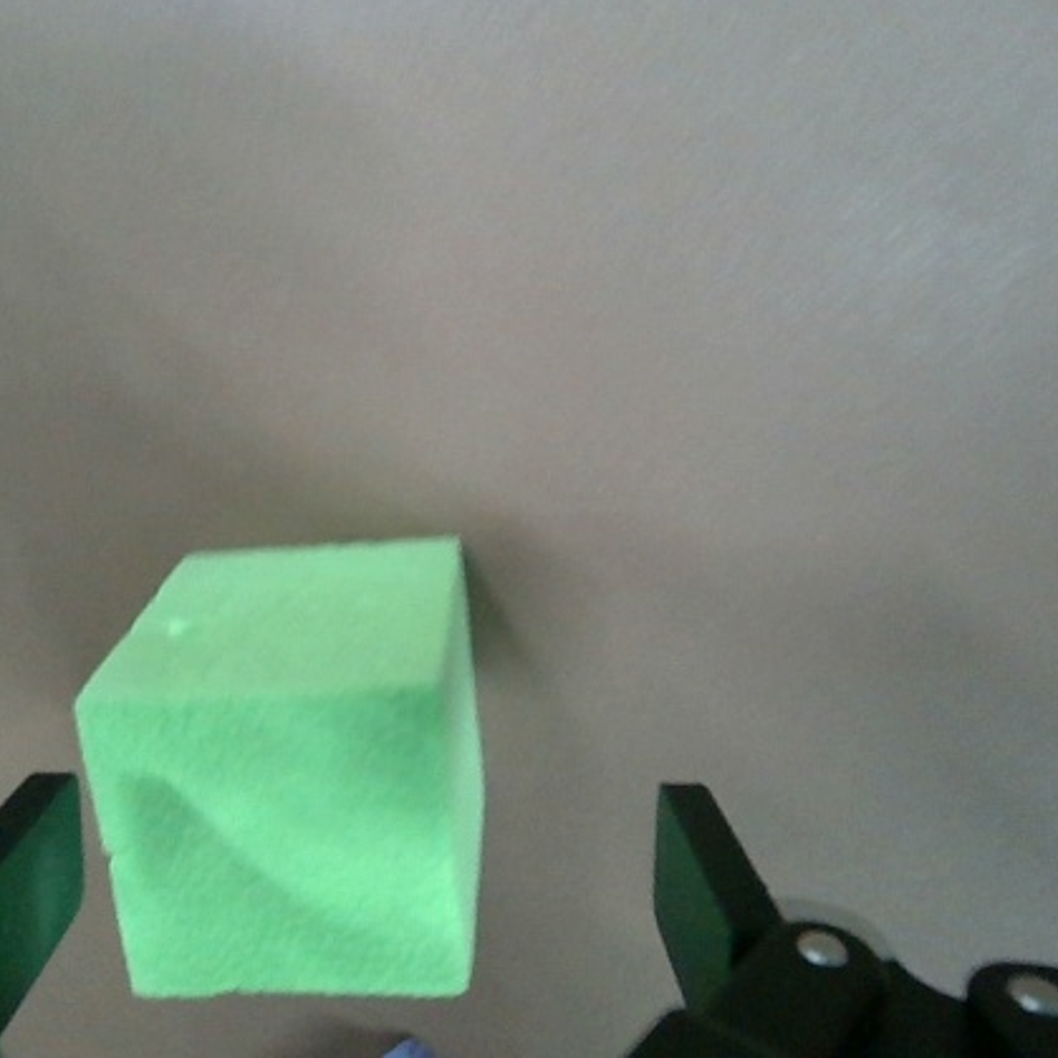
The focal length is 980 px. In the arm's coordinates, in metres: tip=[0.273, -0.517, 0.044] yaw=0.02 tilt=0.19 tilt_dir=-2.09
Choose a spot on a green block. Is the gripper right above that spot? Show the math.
Green block: pixel (281, 736)
Going straight down, the gripper lands at: (370, 832)
Error right in the image ≈ -0.011 m
Error up in the image ≈ 0.024 m
Image right, in the arm's axes = (cos(yaw), sin(yaw)) = (cos(0.02), sin(0.02)) = (1.000, 0.020)
Image up, in the arm's axes = (-sin(yaw), cos(yaw)) = (-0.020, 1.000)
Move = error right × image right + error up × image up = -0.011 × (1.000, 0.020) + 0.024 × (-0.020, 1.000) = (-0.011, 0.024) m
Target = tip + move = (0.273, -0.517) + (-0.011, 0.024) = (0.262, -0.493) m
Distance to move = √((-0.011)² + 0.024²) = 0.026 m
Lined up (within 0.02 m)? 0.026 ≥ 0.02, so no
